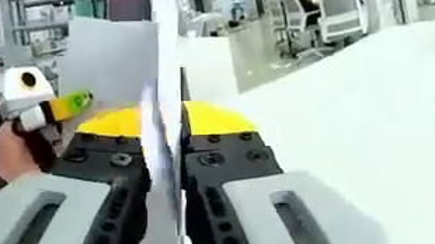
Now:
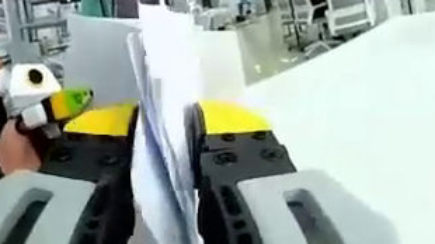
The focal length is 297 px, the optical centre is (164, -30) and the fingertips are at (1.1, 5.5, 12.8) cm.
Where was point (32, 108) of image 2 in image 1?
[31, 110]
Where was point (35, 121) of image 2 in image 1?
[34, 123]
